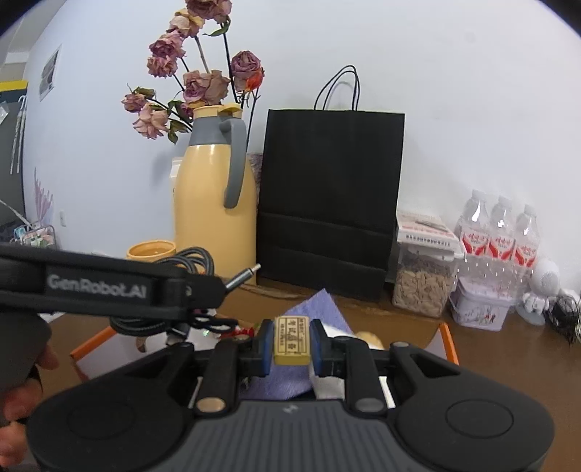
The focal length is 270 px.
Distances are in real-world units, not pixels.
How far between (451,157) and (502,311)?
308mm

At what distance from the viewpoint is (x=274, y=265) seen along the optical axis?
528 mm

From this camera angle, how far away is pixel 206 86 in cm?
36.4

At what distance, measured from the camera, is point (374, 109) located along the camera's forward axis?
46.4 centimetres

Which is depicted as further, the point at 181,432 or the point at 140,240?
the point at 140,240

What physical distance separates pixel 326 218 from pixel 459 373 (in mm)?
416

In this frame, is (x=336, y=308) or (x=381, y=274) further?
(x=381, y=274)

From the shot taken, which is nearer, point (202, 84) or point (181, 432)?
point (181, 432)

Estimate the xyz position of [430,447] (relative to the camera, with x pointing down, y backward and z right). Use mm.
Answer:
(36, -38, 27)

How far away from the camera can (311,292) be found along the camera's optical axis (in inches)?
19.43

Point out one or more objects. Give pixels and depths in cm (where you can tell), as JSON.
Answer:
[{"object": "small yellow block", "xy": [291, 340]}, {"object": "purple cloth", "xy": [320, 309], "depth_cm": 23.6}]

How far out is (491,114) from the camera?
36.6cm

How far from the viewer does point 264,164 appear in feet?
1.579

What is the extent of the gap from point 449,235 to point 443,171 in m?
0.176

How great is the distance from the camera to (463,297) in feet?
1.281

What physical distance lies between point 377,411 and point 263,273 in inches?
19.57

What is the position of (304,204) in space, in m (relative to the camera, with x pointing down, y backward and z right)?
(-0.104, -0.476, 0.022)

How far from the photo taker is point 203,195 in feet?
1.212
